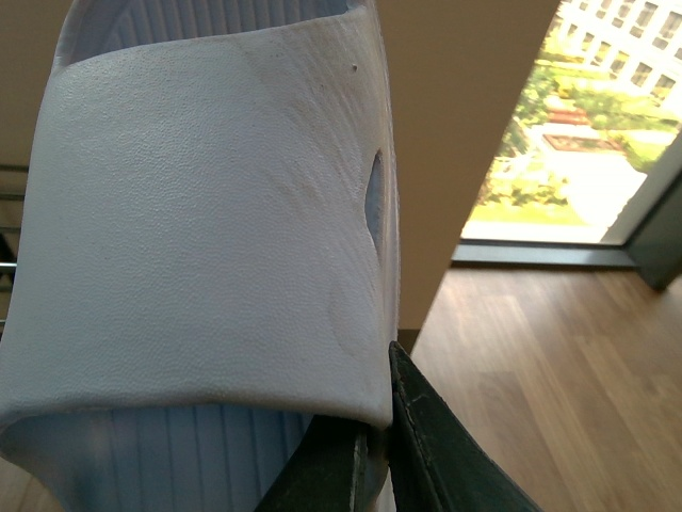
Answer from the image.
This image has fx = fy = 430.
In this image, is the white slipper @ (203, 213) over 0.1 m away from the camera? Answer yes or no.
no
I'd like to know the distance between the white slipper @ (203, 213) and the surface at (257, 272). Use metres. Tell me briefly.
0.013 m
How far is the surface at (239, 77) from where the picture was taken in metres? Tell me briefly.
Somewhere near 0.076 m.
When you look at this photo, can you tell me which of the two, the surface at (474, 348) or the surface at (257, 272), is positioned farther away from the camera that took it? Tell me briefly.
Looks like the surface at (474, 348).
